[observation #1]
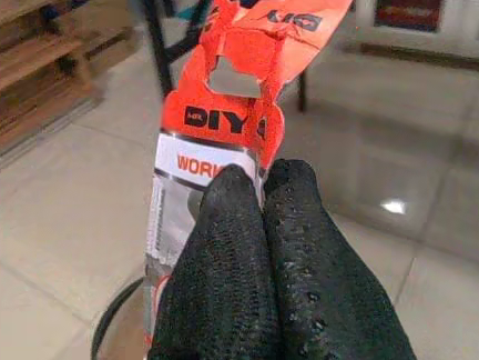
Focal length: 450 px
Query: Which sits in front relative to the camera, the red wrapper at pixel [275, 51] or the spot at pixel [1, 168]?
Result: Comparing the red wrapper at pixel [275, 51] and the spot at pixel [1, 168], the smaller distance from the camera belongs to the red wrapper at pixel [275, 51].
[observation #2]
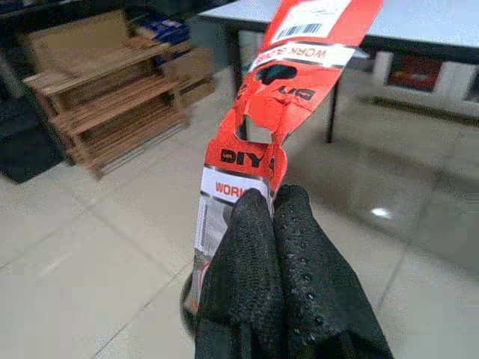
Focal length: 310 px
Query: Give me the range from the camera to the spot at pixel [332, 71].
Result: From the look of it, the spot at pixel [332, 71] is 94 millimeters from the camera.
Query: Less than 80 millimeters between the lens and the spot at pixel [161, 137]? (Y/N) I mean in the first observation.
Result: N
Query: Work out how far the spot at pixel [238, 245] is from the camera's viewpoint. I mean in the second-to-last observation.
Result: The spot at pixel [238, 245] appears at a camera distance of 66 millimeters.
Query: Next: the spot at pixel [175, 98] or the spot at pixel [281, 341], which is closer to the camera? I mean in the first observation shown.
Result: In the depth comparison of the spot at pixel [175, 98] and the spot at pixel [281, 341], the closer one is the spot at pixel [281, 341].
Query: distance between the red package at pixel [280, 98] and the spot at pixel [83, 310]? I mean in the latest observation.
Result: Between the red package at pixel [280, 98] and the spot at pixel [83, 310], the distance is 988 millimeters.
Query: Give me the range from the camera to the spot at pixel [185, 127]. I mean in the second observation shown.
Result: The picture puts the spot at pixel [185, 127] at a depth of 1518 millimeters.
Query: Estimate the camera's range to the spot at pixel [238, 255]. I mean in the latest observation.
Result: From the lens, the spot at pixel [238, 255] is about 63 millimeters away.
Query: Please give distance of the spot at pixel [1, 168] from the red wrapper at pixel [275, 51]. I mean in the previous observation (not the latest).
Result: Measured in 3D, the distance from the spot at pixel [1, 168] to the red wrapper at pixel [275, 51] is 1395 millimeters.
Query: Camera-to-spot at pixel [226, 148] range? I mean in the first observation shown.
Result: The spot at pixel [226, 148] sits 110 millimeters from the camera.
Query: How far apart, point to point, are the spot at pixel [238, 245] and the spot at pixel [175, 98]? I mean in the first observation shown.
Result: The vector from the spot at pixel [238, 245] to the spot at pixel [175, 98] has a length of 64 millimeters.
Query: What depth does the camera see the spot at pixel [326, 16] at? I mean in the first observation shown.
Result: The z-distance from the camera to the spot at pixel [326, 16] is 92 millimeters.
